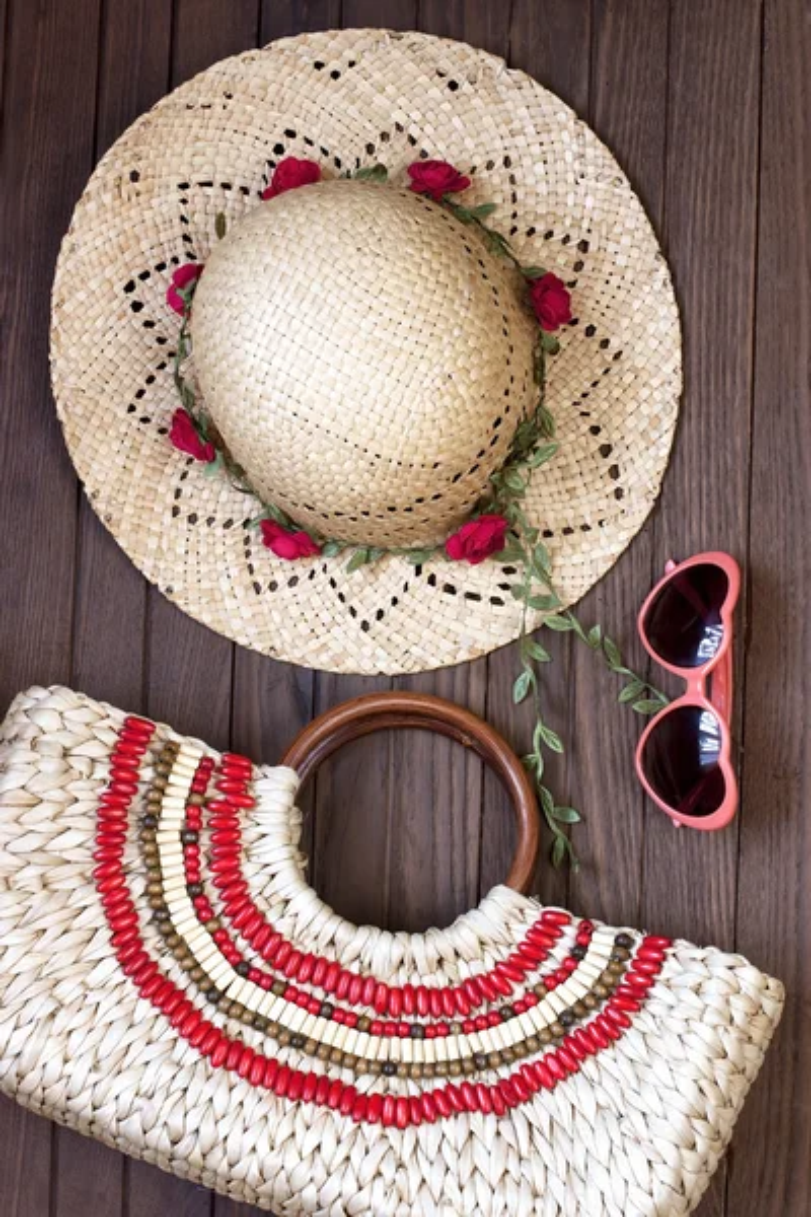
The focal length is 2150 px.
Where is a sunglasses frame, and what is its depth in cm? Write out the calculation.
Position in the image: (700, 690)
Opposite edges: (700, 554), (700, 830)
Span in the image = 830 − 554 = 276 px
Actual span ≈ 15.2 cm
Depth = focal length × actual span / span in the image = 2150 × 15.2 / 276 = 118.4 cm
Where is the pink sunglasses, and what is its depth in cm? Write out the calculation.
Position in the image: (708, 694)
Opposite edges: (690, 826), (696, 554)
Span in the image = √((696 − 690)² + (826 − 554)²) = 272 px
Actual span ≈ 15.0 cm
Depth = focal length × actual span / span in the image = 2150 × 15.0 / 272 = 118.6 cm
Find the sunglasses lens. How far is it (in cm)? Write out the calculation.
Position in the image: (686, 761)
Opposite edges: (680, 706), (696, 816)
Span in the image = √((696 − 680)² + (816 − 706)²) = 111 px
Actual span ≈ 6.1 cm
Depth = focal length × actual span / span in the image = 2150 × 6.1 / 111 = 118.2 cm
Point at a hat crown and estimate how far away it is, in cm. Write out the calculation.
Position in the image: (361, 360)
Opposite edges: (284, 193), (447, 534)
Span in the image = √((447 − 284)² + (534 − 193)²) = 378 px
Actual span ≈ 19.8 cm
Depth = focal length × actual span / span in the image = 2150 × 19.8 / 378 = 112.6 cm
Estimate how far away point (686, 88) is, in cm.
126.2
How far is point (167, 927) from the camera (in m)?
1.157
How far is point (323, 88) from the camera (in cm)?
121.7
